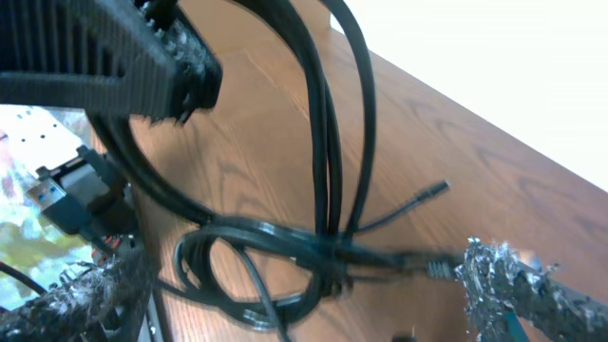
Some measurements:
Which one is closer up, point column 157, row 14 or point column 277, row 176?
point column 157, row 14
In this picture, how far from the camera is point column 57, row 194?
364 millimetres
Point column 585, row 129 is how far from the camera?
541 millimetres
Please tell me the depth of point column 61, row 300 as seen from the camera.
64 millimetres
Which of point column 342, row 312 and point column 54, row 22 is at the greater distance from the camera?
point column 342, row 312
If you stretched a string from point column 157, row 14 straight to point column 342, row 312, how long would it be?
418 millimetres
